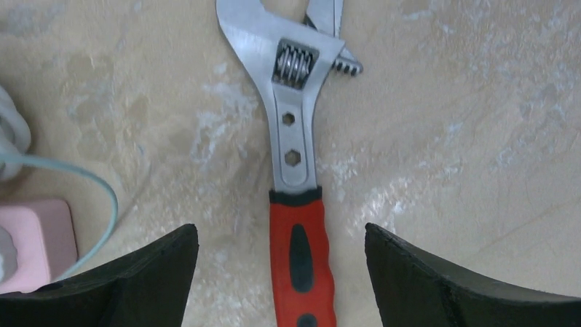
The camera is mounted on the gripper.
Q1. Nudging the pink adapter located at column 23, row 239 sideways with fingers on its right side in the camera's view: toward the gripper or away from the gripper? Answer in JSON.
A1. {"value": "away from the gripper"}

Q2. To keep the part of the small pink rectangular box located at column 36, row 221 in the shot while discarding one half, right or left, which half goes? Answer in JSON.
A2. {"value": "right"}

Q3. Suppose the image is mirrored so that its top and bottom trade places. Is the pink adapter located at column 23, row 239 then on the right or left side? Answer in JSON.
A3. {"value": "left"}

